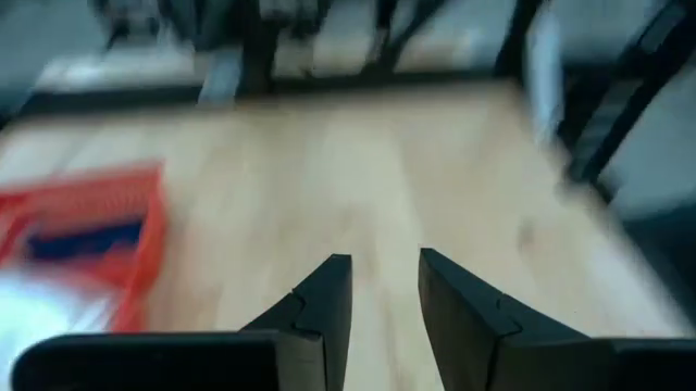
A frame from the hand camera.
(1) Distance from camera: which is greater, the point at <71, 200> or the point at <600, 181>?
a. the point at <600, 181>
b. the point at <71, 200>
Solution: a
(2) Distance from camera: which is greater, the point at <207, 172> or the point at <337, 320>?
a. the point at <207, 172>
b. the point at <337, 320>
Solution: a
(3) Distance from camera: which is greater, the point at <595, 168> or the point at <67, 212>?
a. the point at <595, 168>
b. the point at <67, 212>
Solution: a
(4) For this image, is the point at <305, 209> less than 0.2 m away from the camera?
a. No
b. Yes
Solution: a
